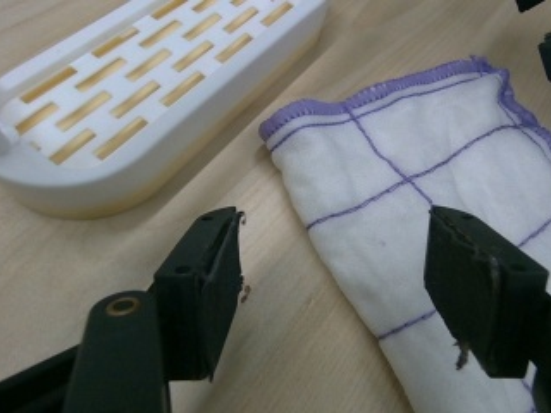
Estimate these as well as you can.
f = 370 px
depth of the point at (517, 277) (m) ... 0.06
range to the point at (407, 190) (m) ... 0.15
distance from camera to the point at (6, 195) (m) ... 0.14
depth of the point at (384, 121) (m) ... 0.16
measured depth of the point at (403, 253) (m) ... 0.14
